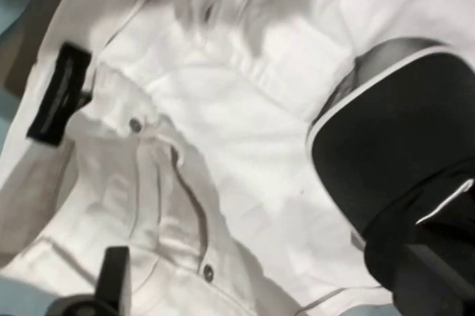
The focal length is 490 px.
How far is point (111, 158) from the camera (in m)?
0.26
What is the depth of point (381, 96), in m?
0.32
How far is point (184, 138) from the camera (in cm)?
33.4
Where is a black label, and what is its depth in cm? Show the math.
Position in the image: (65, 98)
Opposite edges: (47, 143), (84, 51)
Span in the image = sqrt((84 - 47)^2 + (143 - 51)^2) = 99 px
Real span ≈ 5.4 cm
Distance from the camera = focal length * real span / span in the image = 490 * 5.4 / 99 = 26.7 cm
